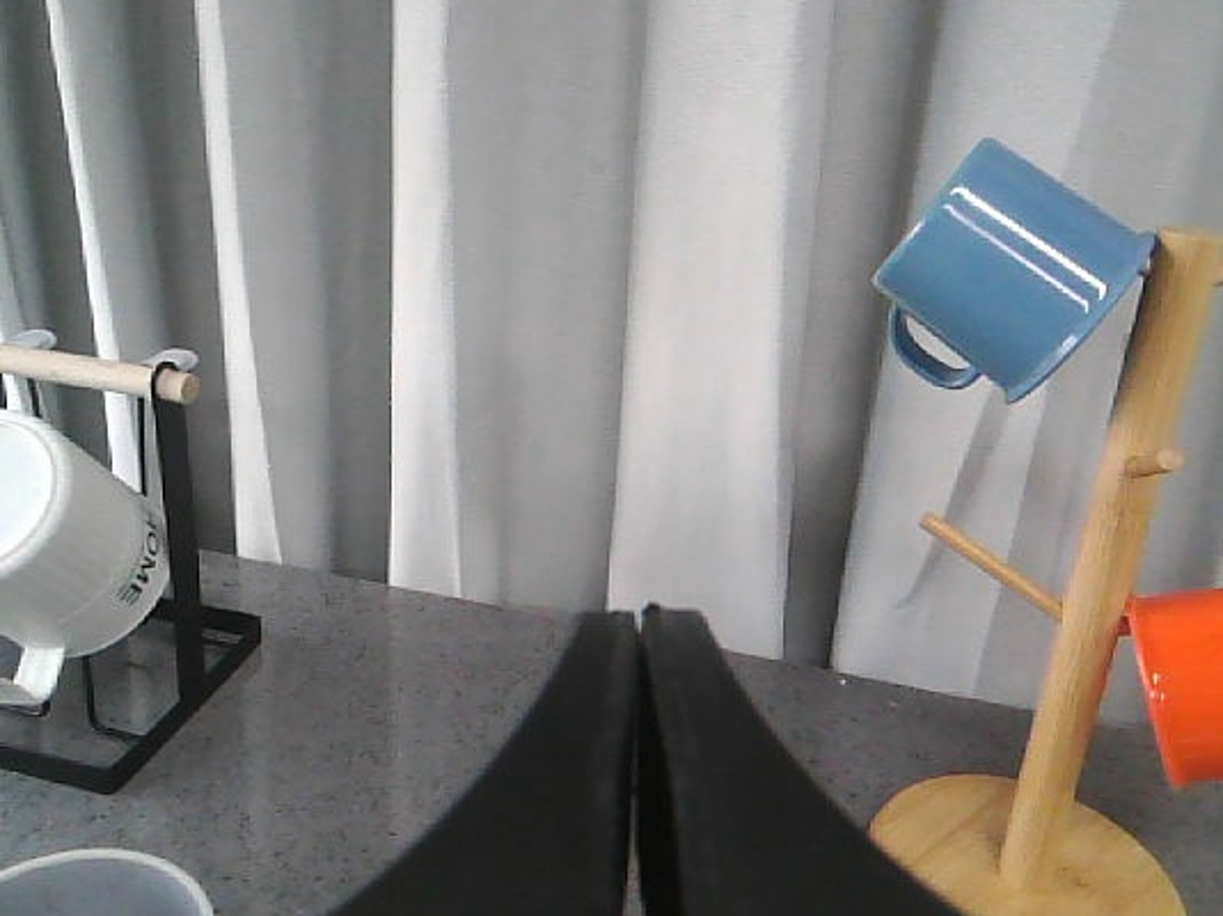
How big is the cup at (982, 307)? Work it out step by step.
Real span ≈ 8.9 cm
Opposite edges: (925, 380), (1072, 192)
Span in pixels = √((1072 - 925)² + (380 - 192)²) = 239 px
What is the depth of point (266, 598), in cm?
65.9
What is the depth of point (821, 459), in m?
0.62
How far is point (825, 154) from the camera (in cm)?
54.6
